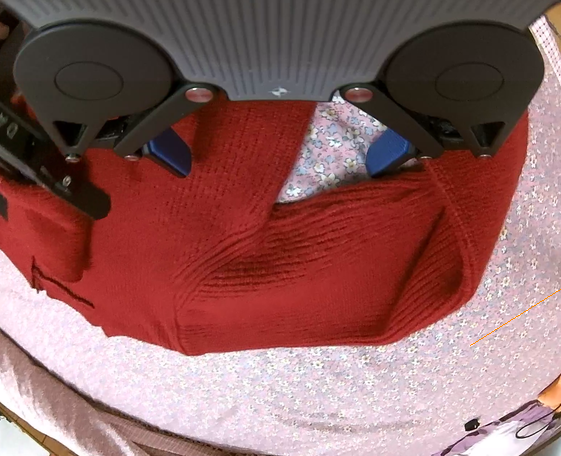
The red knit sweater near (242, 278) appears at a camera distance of 173 mm.
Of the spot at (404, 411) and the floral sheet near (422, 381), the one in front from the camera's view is the floral sheet near (422, 381).
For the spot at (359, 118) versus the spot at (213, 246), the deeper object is the spot at (213, 246).
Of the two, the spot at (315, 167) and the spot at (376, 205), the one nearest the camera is the spot at (376, 205).
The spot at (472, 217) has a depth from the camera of 102 mm.
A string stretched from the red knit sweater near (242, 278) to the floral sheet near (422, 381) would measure 253 mm.
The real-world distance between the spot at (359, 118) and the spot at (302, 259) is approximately 91 mm.
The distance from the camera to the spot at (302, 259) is 157 mm.
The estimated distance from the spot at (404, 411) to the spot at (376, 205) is 330 mm.
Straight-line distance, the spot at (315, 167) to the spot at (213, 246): 85 mm.
